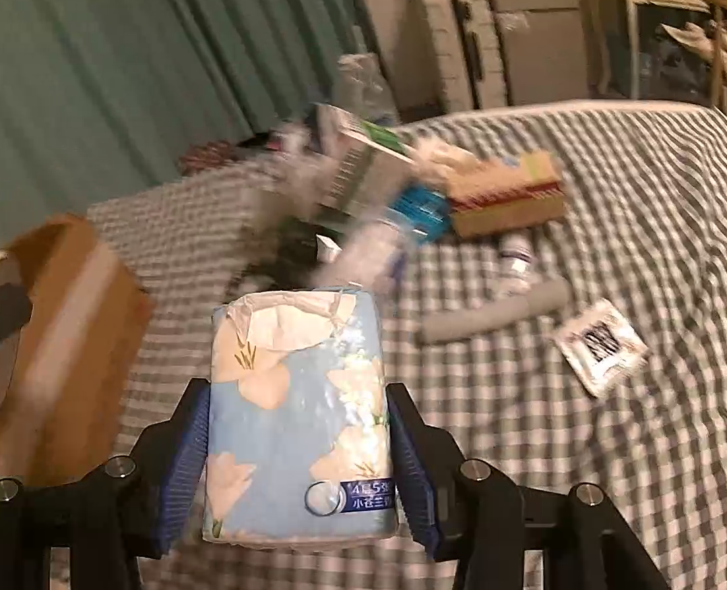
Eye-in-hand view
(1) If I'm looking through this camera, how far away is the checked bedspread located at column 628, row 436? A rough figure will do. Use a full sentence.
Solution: The distance from the camera to the checked bedspread located at column 628, row 436 is 21 centimetres.
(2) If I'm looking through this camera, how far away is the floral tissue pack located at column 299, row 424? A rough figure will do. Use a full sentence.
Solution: The distance from the camera to the floral tissue pack located at column 299, row 424 is 10 centimetres.
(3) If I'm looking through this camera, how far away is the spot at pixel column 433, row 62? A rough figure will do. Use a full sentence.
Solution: The distance from the camera to the spot at pixel column 433, row 62 is 150 centimetres.
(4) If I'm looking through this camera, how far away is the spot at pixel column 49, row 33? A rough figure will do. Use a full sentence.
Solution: The distance from the camera to the spot at pixel column 49, row 33 is 81 centimetres.
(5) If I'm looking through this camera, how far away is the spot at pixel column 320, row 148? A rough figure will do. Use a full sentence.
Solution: The distance from the camera to the spot at pixel column 320, row 148 is 33 centimetres.
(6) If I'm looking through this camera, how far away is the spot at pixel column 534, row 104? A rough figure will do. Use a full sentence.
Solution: The distance from the camera to the spot at pixel column 534, row 104 is 152 centimetres.
